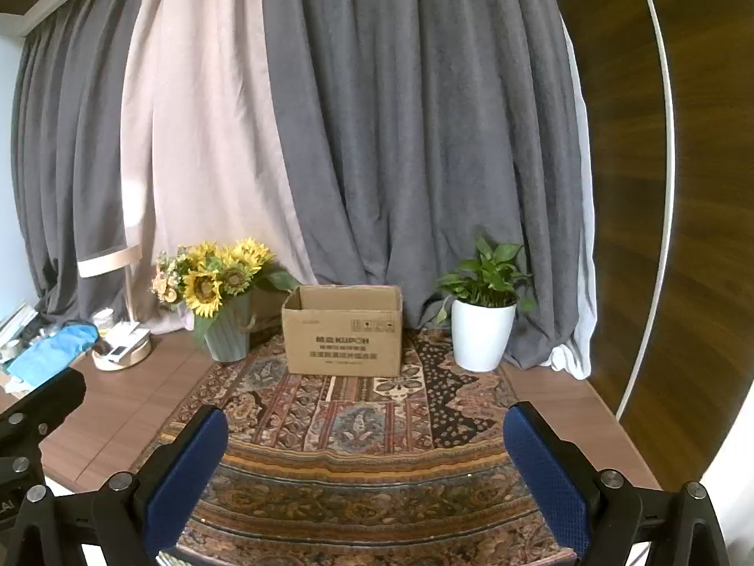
Question: Where in the image do you see a patterned runner, and how far from the camera (in cm)? Return JSON.
Answer: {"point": [359, 461], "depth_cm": 48.6}

Question: Please check if the open brown cardboard box's width goes beyond 13 centimetres. Return JSON.
Answer: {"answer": true}

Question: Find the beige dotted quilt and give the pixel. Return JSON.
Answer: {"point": null}

